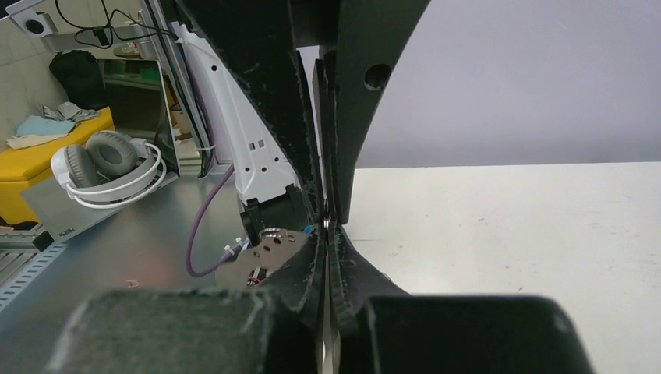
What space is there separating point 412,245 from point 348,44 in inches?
18.03

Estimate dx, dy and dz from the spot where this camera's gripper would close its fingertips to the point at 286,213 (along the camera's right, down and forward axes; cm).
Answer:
(-5.6, 1.3, 28.4)

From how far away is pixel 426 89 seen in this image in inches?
25.79

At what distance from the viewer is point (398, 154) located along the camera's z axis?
752 millimetres

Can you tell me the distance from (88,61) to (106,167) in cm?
228.1

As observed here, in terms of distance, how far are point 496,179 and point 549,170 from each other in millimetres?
104

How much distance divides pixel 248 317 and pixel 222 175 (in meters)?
0.74

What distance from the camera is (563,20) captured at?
0.55m

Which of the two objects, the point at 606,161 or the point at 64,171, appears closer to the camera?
the point at 64,171

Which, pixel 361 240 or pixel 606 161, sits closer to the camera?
pixel 361 240

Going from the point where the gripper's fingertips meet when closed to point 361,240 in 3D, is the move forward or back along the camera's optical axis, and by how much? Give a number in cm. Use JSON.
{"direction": "forward", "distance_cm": 37.8}

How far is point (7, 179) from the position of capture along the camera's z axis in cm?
181.5

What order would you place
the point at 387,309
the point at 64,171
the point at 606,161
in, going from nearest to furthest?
the point at 387,309
the point at 64,171
the point at 606,161

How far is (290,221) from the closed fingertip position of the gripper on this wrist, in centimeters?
29.5

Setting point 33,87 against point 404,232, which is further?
point 33,87

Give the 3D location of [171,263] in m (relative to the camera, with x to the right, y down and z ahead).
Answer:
(-0.254, 0.118, 0.535)

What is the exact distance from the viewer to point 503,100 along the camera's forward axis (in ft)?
2.14

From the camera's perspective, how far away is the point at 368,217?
56.8 centimetres

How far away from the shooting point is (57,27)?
2.031 feet

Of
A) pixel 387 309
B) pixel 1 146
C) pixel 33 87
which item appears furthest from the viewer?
pixel 33 87

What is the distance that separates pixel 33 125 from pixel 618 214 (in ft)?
9.81

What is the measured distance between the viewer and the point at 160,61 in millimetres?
634

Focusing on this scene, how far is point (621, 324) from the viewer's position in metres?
0.37

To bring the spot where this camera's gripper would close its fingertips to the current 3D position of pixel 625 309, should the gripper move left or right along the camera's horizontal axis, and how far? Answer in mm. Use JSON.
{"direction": "right", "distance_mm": 344}

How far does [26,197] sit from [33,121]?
2047mm

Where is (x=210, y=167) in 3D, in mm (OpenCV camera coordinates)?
(-270, -50, 756)

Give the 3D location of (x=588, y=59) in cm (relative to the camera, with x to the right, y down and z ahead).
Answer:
(45.4, -23.0, 58.8)
